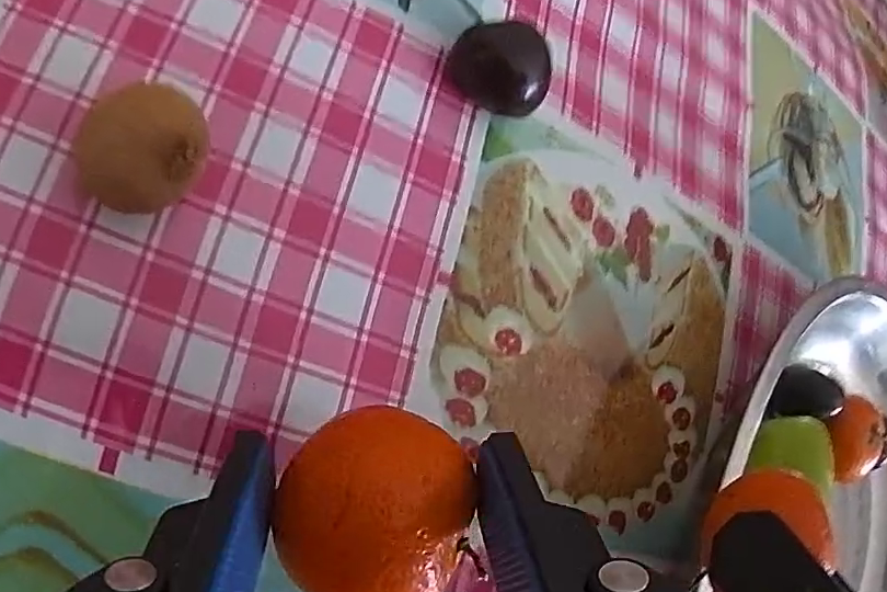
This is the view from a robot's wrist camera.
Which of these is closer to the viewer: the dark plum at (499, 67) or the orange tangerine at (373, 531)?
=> It's the orange tangerine.
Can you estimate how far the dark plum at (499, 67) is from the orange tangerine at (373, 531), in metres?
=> Looks like 0.115 m.
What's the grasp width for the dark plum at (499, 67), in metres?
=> 0.028 m
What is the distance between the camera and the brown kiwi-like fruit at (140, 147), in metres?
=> The brown kiwi-like fruit at (140, 147) sits about 0.117 m away.
